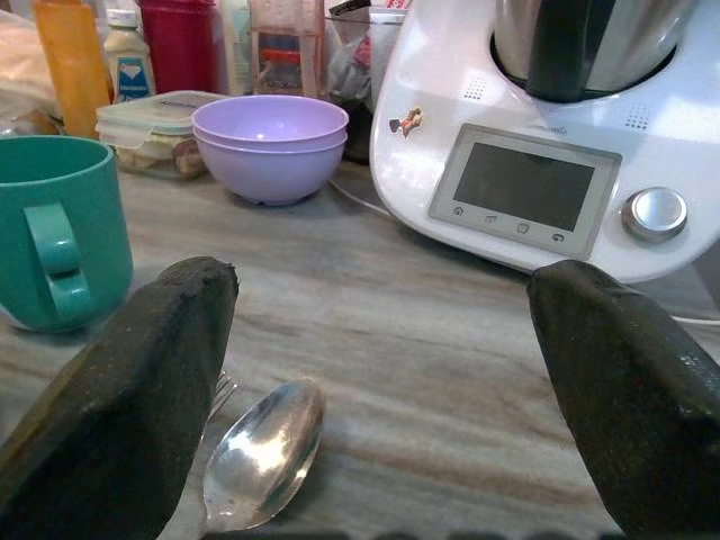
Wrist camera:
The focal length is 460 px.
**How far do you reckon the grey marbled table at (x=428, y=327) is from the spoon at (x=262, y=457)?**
14.0 centimeters.

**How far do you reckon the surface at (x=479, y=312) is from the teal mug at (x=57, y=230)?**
24.6 centimeters.

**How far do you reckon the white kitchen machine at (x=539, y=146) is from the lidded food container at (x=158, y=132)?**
34.1 centimeters.

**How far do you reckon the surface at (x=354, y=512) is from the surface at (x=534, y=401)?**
11.6 centimeters.

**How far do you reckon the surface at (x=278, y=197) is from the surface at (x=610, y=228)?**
26.8 centimeters.

